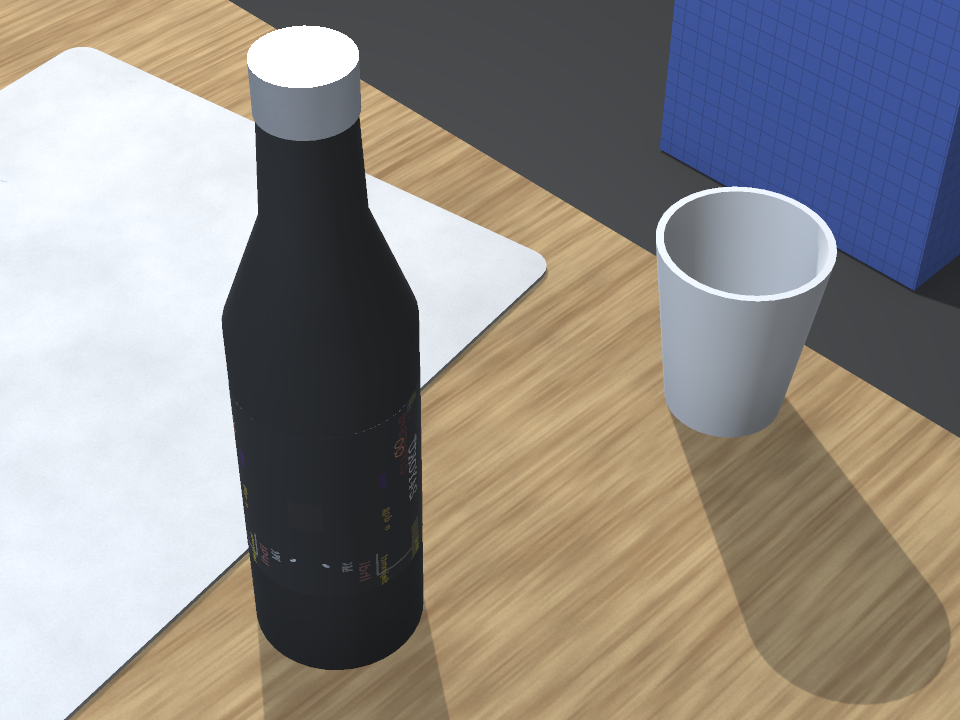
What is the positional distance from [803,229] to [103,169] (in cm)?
33.2

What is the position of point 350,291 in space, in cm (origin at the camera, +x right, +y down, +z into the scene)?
(-3.7, -2.0, 49.7)

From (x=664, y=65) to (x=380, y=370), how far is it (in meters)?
1.823

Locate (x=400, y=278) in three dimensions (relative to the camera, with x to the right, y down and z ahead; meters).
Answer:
(-0.024, -0.024, 0.518)

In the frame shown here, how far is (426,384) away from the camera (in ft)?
2.307

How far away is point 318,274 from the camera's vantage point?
19.38 inches

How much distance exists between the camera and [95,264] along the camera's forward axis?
754mm

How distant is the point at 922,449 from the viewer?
68.1cm

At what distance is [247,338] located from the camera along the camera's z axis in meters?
0.509

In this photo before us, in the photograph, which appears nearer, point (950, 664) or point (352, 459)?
point (352, 459)

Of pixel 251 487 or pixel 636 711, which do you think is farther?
pixel 636 711

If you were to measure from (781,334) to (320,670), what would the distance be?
20.8 cm

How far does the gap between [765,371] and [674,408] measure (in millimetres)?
48

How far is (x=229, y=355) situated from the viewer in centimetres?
52.1

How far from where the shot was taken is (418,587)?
0.602 metres

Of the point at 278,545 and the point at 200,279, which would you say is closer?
the point at 278,545

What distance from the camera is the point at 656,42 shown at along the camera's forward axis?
2.312m
